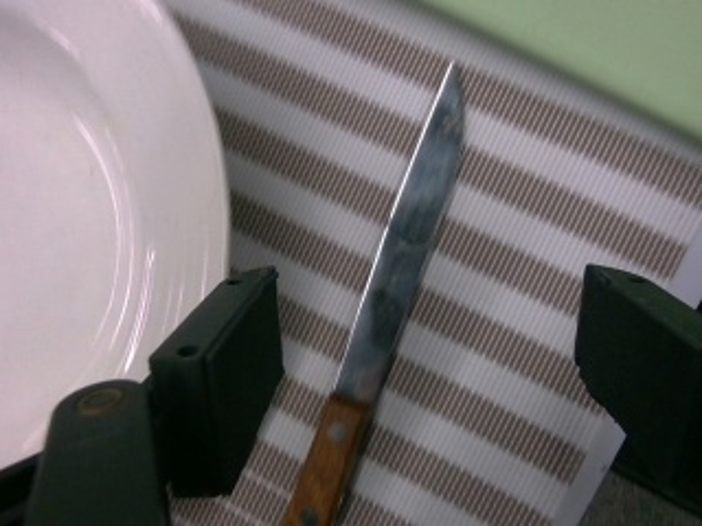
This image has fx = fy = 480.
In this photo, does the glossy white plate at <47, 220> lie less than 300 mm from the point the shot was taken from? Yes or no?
Yes
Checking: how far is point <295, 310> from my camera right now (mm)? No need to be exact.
The z-distance from the camera to point <295, 310> is 165 mm.
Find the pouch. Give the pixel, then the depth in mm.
I can't tell, because I don't see any pouch.
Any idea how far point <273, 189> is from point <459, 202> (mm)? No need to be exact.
From point <273, 189> to point <459, 202> it is 64 mm.
